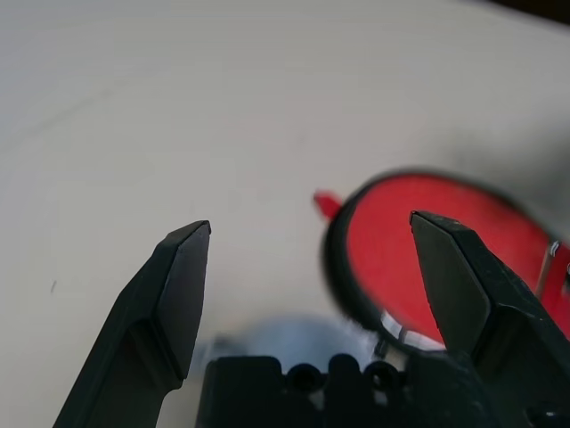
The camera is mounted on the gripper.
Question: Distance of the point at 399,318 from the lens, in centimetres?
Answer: About 24.5 centimetres.

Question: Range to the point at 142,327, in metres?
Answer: The camera is 0.076 metres from the point at 142,327.

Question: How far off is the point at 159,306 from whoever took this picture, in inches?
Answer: About 3.1 inches.

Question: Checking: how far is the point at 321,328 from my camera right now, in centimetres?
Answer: Maybe 23.6 centimetres.

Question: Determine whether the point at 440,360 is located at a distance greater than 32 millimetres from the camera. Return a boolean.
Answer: true

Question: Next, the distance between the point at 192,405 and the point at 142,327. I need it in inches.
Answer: Just about 6.0 inches.

